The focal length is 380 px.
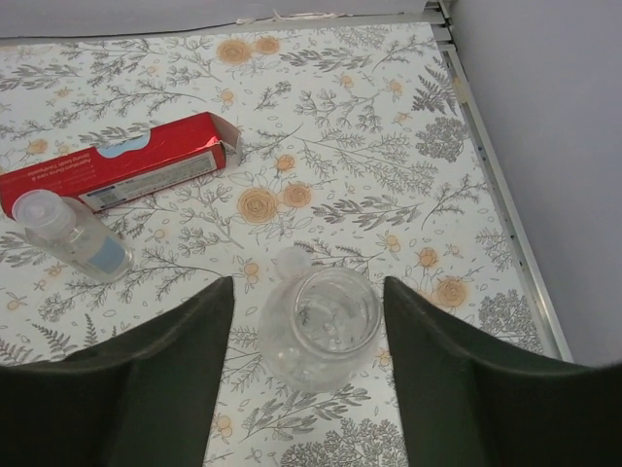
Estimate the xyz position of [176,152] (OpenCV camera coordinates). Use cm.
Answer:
(-12.0, -7.6, 33.7)

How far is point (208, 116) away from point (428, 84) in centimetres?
26.3

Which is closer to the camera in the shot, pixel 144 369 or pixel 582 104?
pixel 144 369

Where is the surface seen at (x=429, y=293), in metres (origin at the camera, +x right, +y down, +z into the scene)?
(0.111, 0.052, 0.359)

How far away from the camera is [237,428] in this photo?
307mm

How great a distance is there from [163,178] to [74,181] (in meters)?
0.073

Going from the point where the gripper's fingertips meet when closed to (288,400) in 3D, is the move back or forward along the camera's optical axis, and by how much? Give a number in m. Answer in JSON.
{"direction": "forward", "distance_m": 0.167}

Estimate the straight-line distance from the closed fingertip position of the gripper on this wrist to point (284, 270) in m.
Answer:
0.209

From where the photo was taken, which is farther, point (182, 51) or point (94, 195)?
point (182, 51)

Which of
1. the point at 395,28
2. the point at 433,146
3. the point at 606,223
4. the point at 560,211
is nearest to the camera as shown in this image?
the point at 606,223

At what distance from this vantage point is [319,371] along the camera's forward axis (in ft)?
1.035

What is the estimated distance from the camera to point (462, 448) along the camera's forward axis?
7.3cm

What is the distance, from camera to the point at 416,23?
19.09 inches

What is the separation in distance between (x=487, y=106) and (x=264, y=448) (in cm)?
44.5

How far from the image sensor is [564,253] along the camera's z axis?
373mm

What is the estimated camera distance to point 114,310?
1.090ft

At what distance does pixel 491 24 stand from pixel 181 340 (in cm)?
50.9

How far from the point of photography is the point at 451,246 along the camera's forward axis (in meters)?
0.378

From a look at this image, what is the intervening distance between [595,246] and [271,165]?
0.313m

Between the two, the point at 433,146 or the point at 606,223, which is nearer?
the point at 606,223

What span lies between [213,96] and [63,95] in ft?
0.525

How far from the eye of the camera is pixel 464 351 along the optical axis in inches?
3.06

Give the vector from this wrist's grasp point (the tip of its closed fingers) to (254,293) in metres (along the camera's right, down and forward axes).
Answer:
(-0.050, 0.031, 0.198)

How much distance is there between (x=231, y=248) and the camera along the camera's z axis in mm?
361

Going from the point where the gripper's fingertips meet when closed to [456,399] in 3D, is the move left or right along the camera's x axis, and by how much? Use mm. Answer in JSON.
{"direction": "right", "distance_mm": 30}

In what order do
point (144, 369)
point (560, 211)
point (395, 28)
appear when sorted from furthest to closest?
point (395, 28)
point (560, 211)
point (144, 369)

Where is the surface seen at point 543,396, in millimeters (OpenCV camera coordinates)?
(29, 20, 47)
